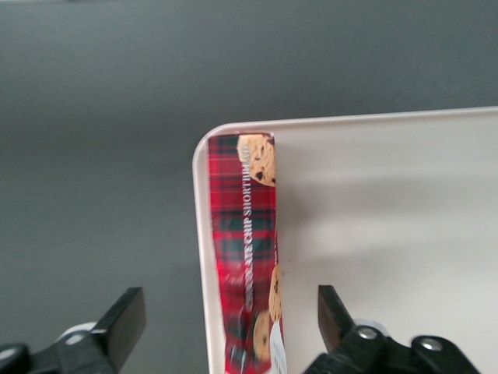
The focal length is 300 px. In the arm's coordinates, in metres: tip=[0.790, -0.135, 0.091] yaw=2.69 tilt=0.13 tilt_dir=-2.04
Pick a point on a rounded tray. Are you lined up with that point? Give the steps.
Rounded tray: pixel (388, 234)
Going straight down, the gripper lands at: (228, 287)
Error right in the image ≈ 0.118 m
Error up in the image ≈ 0.015 m
Image right, in the arm's axes = (cos(yaw), sin(yaw)) = (cos(2.69), sin(2.69)) = (-0.900, 0.436)
Image up, in the arm's axes = (-sin(yaw), cos(yaw)) = (-0.436, -0.900)
Move = error right × image right + error up × image up = 0.118 × (-0.900, 0.436) + 0.015 × (-0.436, -0.900) = (-0.113, 0.038) m
Goal = tip + move = (0.790, -0.135) + (-0.113, 0.038) = (0.677, -0.097) m
Distance to move = √((-0.113)² + 0.038²) = 0.119 m
Lined up (within 0.02 m)? 0.119 ≥ 0.02, so no
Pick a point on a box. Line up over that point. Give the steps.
Box: pixel (246, 257)
Going straight down, the gripper lands at: (228, 287)
Error right in the image ≈ 0.009 m
Error up in the image ≈ 0.020 m
Image right, in the arm's axes = (cos(yaw), sin(yaw)) = (cos(2.69), sin(2.69)) = (-0.900, 0.436)
Image up, in the arm's axes = (-sin(yaw), cos(yaw)) = (-0.436, -0.900)
Move = error right × image right + error up × image up = 0.009 × (-0.900, 0.436) + 0.020 × (-0.436, -0.900) = (-0.017, -0.014) m
Goal = tip + move = (0.790, -0.135) + (-0.017, -0.014) = (0.773, -0.149) m
Distance to move = √((-0.017)² + (-0.014)²) = 0.022 m
Already lined up (within 0.02 m)? 0.022 ≥ 0.02, so no
